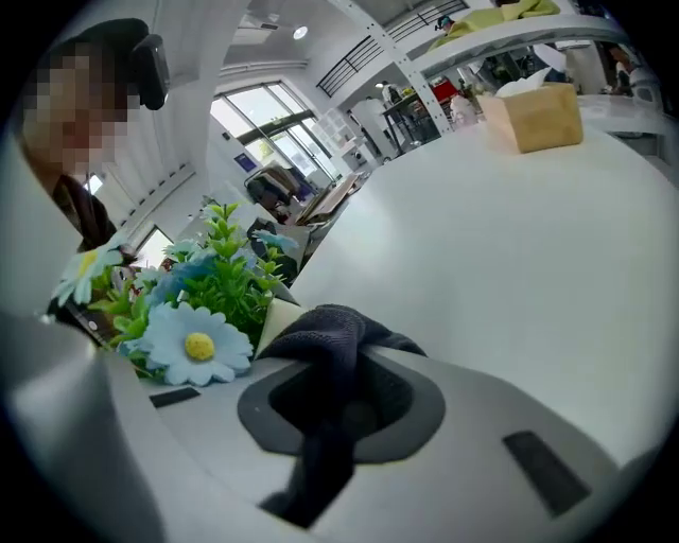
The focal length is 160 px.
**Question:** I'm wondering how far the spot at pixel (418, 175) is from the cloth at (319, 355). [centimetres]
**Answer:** 36.6

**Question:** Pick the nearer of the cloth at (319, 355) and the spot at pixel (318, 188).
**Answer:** cloth at (319, 355)

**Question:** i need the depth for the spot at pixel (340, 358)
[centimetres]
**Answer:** 8.1

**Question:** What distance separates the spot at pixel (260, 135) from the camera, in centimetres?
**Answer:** 336.8

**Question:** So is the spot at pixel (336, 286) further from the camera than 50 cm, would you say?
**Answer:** nope

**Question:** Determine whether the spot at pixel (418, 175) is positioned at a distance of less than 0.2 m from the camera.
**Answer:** nope

